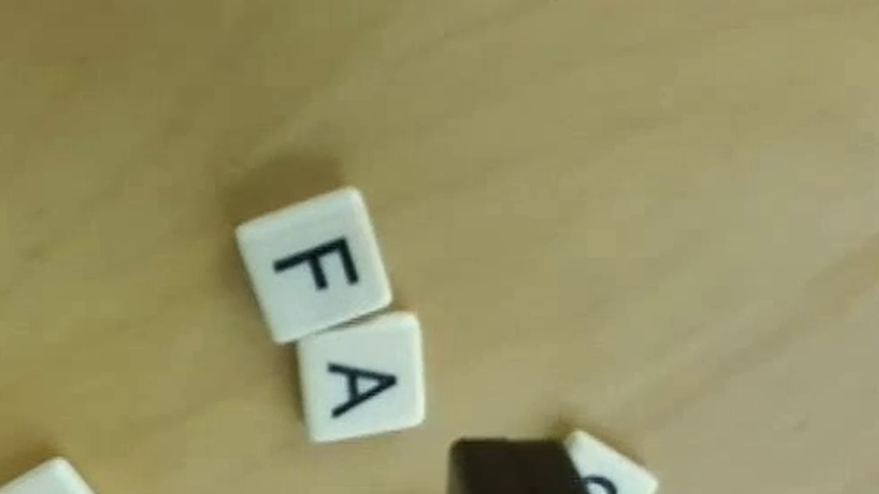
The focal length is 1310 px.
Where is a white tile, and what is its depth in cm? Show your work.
Position in the image: (308, 244)
Endpoints: (252, 287), (377, 243)
Apparent size = √((377 − 252)² + (287 − 243)²) = 133 px
Actual size ≈ 1.9 cm
Distance = focal length × actual size ÷ apparent size = 1310 × 1.9 ÷ 133 = 18.7 cm
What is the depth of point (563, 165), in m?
0.19
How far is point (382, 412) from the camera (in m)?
0.20
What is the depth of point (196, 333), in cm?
19.4
